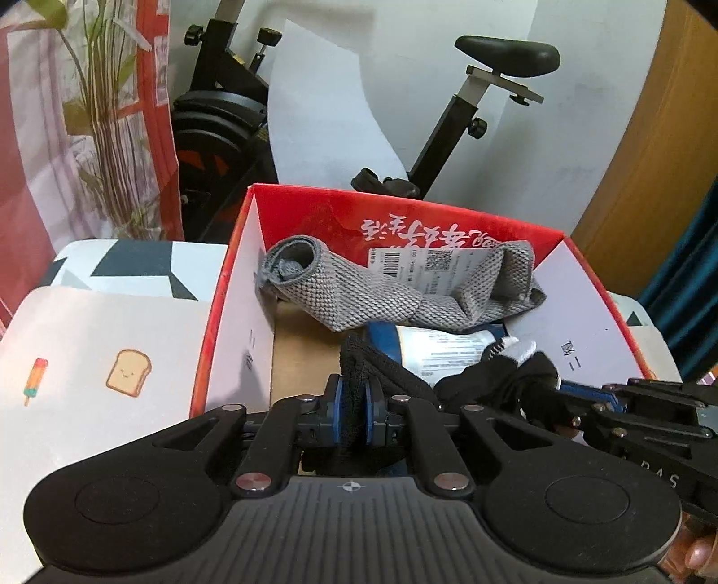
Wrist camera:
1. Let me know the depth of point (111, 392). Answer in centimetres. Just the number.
23.1
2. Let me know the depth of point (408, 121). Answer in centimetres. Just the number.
92.3
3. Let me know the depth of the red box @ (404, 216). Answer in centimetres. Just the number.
26.9
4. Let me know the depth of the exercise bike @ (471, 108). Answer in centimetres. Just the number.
65.3
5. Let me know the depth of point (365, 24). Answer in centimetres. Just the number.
70.7
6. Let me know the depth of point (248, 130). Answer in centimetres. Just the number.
67.4
